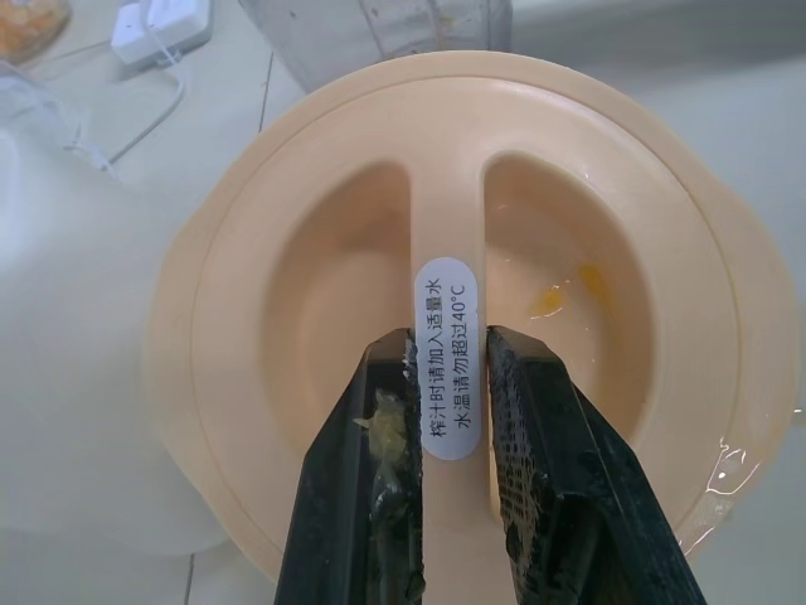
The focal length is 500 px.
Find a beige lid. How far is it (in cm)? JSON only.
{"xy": [508, 164], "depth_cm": 11.4}
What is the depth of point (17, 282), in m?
0.13
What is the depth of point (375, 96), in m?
0.12
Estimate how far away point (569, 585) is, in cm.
6.4
